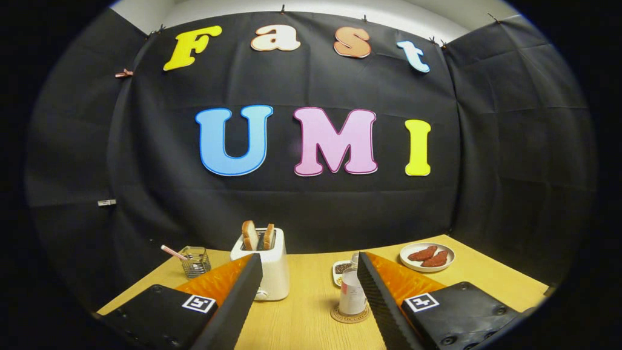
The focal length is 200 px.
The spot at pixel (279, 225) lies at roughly 73.4cm from the camera.
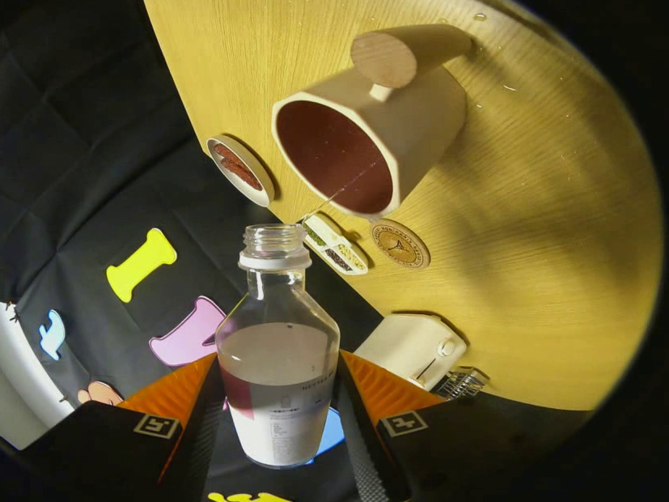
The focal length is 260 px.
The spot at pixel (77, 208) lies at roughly 64.3cm from the camera.
